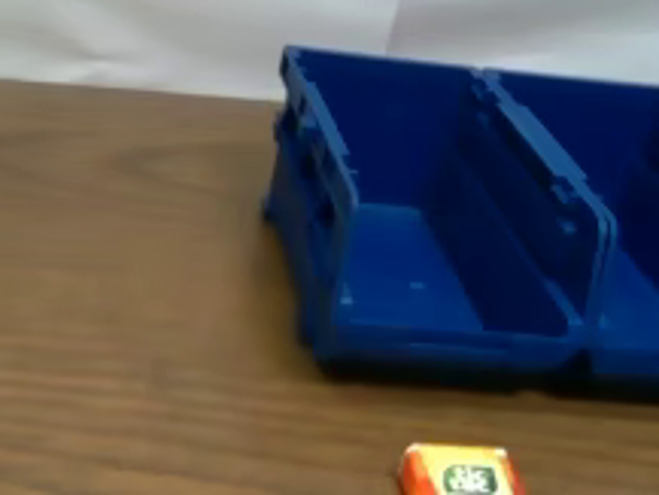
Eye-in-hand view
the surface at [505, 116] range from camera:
46.8 cm.
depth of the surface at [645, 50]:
68.4 cm.
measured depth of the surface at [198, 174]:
53.7 cm.
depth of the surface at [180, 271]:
45.0 cm.
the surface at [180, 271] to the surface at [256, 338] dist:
5.4 cm.
